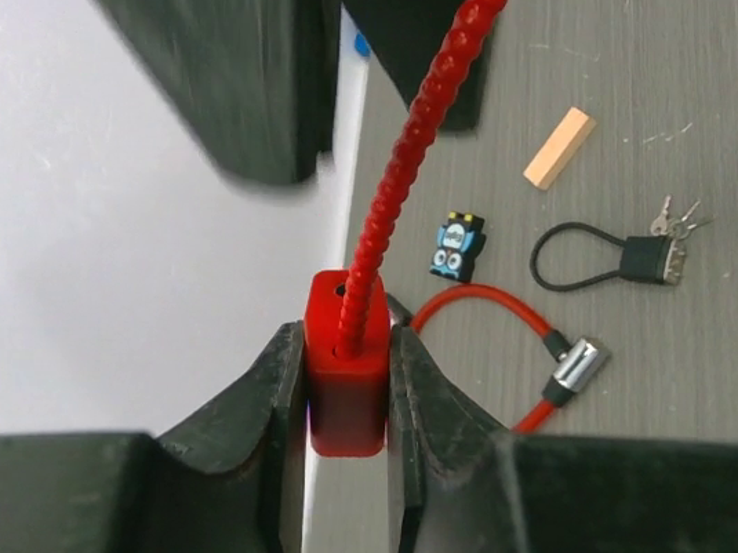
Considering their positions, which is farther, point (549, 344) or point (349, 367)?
point (549, 344)

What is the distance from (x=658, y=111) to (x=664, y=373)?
0.209 meters

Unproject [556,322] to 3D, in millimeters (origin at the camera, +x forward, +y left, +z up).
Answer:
(517, -161, -39)

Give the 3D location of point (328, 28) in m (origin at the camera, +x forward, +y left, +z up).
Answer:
(0.066, 0.004, 0.028)

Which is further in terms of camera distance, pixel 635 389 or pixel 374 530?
pixel 374 530

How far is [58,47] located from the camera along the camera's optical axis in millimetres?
657

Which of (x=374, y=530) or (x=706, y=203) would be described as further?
(x=374, y=530)

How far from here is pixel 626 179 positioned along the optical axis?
19.33 inches

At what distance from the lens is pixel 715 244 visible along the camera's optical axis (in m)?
0.422

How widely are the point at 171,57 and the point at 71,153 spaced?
2.209 feet

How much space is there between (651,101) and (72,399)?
24.91 inches

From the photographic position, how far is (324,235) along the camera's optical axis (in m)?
0.835

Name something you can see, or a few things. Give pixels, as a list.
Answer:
- red cable lock [346,392]

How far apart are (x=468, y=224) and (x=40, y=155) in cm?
46.9

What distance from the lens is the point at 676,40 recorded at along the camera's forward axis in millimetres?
481

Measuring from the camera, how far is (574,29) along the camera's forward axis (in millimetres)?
572

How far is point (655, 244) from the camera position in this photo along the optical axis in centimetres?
43.9

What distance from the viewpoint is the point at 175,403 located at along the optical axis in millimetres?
697
